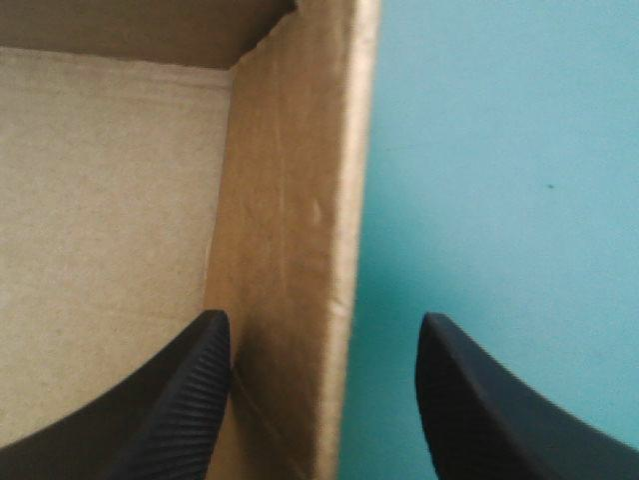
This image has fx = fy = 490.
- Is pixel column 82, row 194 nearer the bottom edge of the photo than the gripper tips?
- no
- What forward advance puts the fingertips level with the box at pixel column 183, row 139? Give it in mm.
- 75mm
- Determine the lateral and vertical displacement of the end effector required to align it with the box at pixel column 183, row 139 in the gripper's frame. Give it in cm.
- left 5.1cm; up 3.6cm
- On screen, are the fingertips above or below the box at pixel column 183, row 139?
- below
